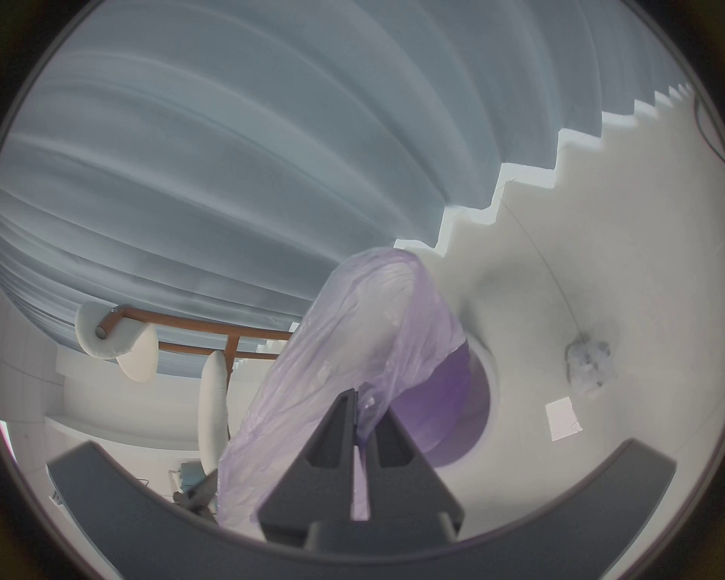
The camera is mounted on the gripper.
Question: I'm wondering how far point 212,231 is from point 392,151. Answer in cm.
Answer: Going straight from point 392,151 to point 212,231 covers 44.5 centimeters.

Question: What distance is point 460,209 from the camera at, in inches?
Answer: From the viewpoint of this photo, point 460,209 is 18.8 inches away.

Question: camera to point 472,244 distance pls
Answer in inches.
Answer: In camera coordinates, point 472,244 has a depth of 17.8 inches.

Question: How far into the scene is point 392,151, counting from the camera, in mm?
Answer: From where the picture was taken, point 392,151 is about 326 millimeters away.

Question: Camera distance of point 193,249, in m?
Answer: Along the camera's viewing axis, point 193,249 is 0.370 meters out.

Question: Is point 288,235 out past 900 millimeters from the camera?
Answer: No.

